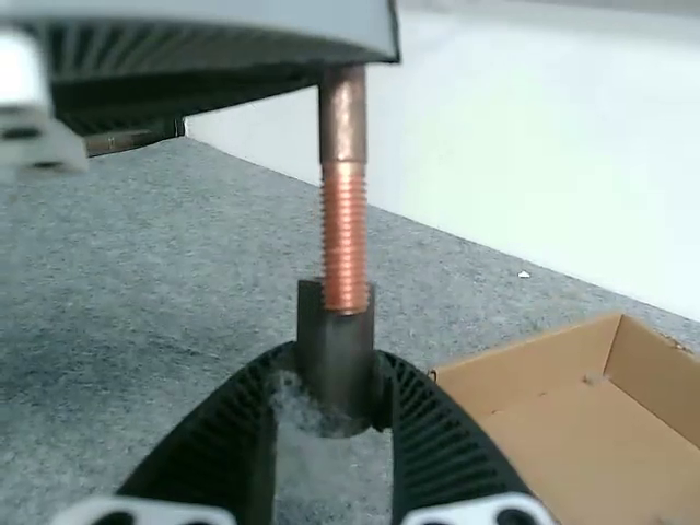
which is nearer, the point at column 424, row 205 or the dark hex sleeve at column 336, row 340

the dark hex sleeve at column 336, row 340

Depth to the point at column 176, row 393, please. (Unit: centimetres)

approx. 29.6 centimetres

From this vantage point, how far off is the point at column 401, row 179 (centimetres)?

approx. 55.2 centimetres

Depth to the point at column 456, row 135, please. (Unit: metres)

approx. 0.496 metres

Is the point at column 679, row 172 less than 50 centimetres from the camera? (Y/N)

Y

